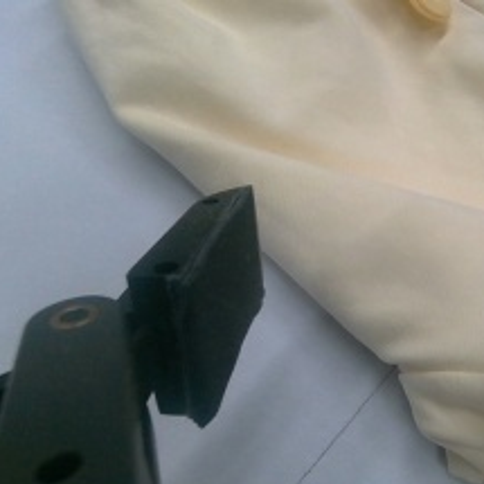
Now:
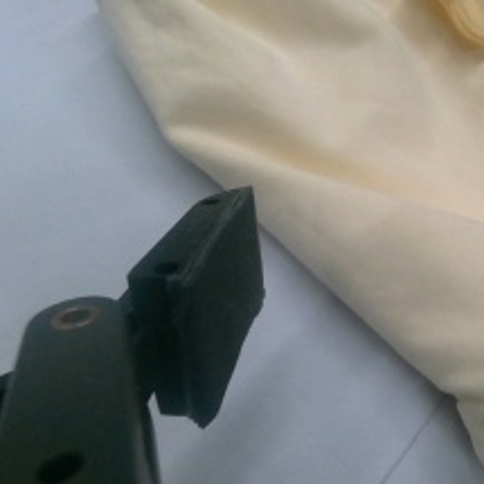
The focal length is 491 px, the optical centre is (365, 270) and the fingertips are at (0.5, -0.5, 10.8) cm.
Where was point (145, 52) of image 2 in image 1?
[92, 32]
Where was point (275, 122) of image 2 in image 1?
[223, 100]
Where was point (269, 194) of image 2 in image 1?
[215, 172]
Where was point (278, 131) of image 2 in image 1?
[225, 109]
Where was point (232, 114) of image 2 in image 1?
[178, 92]
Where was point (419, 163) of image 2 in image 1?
[373, 140]
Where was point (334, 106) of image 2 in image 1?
[284, 84]
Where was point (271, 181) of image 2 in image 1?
[219, 158]
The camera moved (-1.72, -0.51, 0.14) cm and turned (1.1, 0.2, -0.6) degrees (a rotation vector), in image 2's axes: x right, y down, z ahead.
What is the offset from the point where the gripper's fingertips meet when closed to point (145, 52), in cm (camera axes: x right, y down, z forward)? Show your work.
Same point in image 1: (92, 32)
Lens distortion: small
Corrected for the turn = (92, 32) rotated by (-1.1, -0.2, 0.6) degrees = (95, 40)
Parallax in x = 95 - 145 = -50 px
Pixels from centre = 95 - 365 = -270 px
Depth = (focal length × move right - pixels from centre × move ahead) / parallax = (491 × (-1.72) - (-270) × 0.14) / (-50) = (-844.52 - (-37.8)) / (-50) = -806.72 / (-50) = 16.1 cm
Right of the camera = (x - centre x) × depth / focal length = (145 - 365) × 16.1 / 491 = -7.2 cm
Down from the camera = (y - centre y) × depth / focal length = (52 - 270) × 16.1 / 491 = -7.1 cm
Offset = (right, down, depth) - fingertips = (-7.2, -7.1, 16.1) - (0.5, -0.5, 10.8) = (-7.7, -6.6, 5.3) cm
Between the fingers? no
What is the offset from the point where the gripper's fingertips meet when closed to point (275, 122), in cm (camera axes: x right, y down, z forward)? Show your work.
Same point in image 1: (223, 100)
Lens distortion: small
Corrected for the turn = (223, 100) rotated by (-1.1, -0.2, 0.6) degrees = (224, 109)
Parallax in x = 224 - 275 = -51 px
Pixels from centre = 224 - 365 = -141 px
Depth = (focal length × move right - pixels from centre × move ahead) / parallax = (491 × (-1.72) - (-141) × 0.14) / (-51) = (-844.52 - (-19.74)) / (-51) = -824.78 / (-51) = 16.2 cm
Right of the camera = (x - centre x) × depth / focal length = (275 - 365) × 16.2 / 491 = -3.0 cm
Down from the camera = (y - centre y) × depth / focal length = (122 - 270) × 16.2 / 491 = -4.9 cm
Offset = (right, down, depth) - fingertips = (-3.0, -4.9, 16.2) - (0.5, -0.5, 10.8) = (-3.5, -4.4, 5.4) cm
Between the fingers? no
